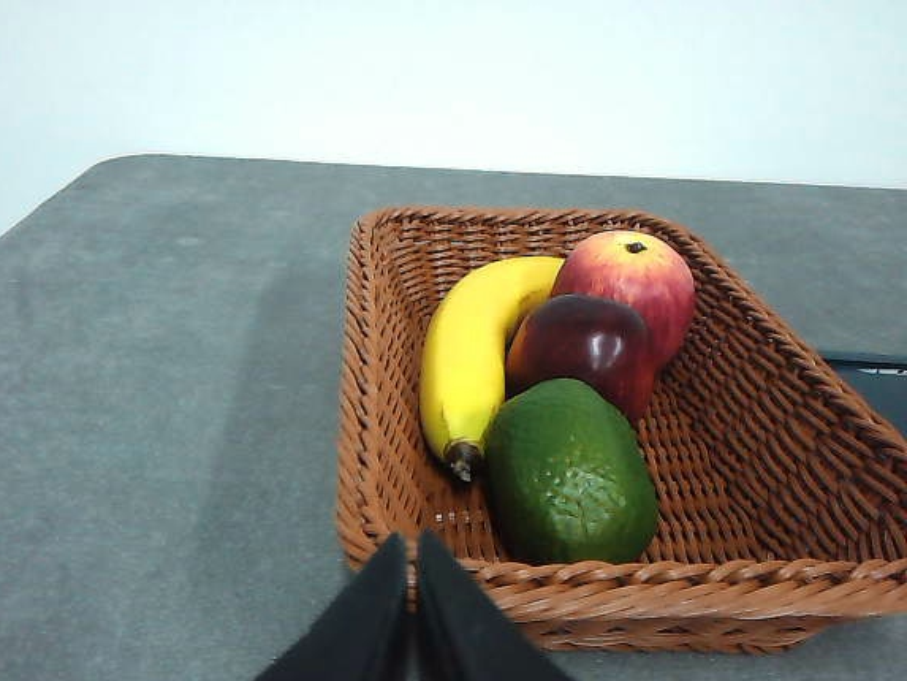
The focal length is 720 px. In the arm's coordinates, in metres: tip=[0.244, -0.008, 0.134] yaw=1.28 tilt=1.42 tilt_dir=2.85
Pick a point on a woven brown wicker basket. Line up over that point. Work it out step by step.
Woven brown wicker basket: at (777, 474)
Where the gripper would land: below the picture
Error right in the picture ≈ 0.146 m
Error up in the picture ≈ 0.140 m
Picture right, in the arm's axes = (cos(yaw), sin(yaw)) = (cos(1.28), sin(1.28)) = (0.287, 0.958)
Picture up, in the arm's axes = (-sin(yaw), cos(yaw)) = (-0.958, 0.287)
Move = error right · picture right + error up · picture up = 0.146 · (0.287, 0.958) + 0.140 · (-0.958, 0.287) = (-0.092, 0.180) m
Target = tip + move = (0.244, -0.008) + (-0.092, 0.180) = (0.152, 0.172) m
Length of the move = √((-0.092)² + 0.180²) = 0.202 m
Lined up to begin with (within 0.02 m)? 0.202 ≥ 0.02, so no
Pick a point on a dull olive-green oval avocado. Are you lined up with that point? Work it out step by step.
Dull olive-green oval avocado: at (570, 490)
Where the gripper would land: below the picture
Error right in the picture ≈ 0.052 m
Error up in the picture ≈ 0.097 m
Picture right, in the arm's axes = (cos(yaw), sin(yaw)) = (cos(1.28), sin(1.28)) = (0.287, 0.958)
Picture up, in the arm's axes = (-sin(yaw), cos(yaw)) = (-0.958, 0.287)
Move = error right · picture right + error up · picture up = 0.052 · (0.287, 0.958) + 0.097 · (-0.958, 0.287) = (-0.078, 0.078) m
Target = tip + move = (0.244, -0.008) + (-0.078, 0.078) = (0.166, 0.070) m
Length of the move = √((-0.078)² + 0.078²) = 0.110 m
Lined up (within 0.02 m)? 0.110 ≥ 0.02, so no
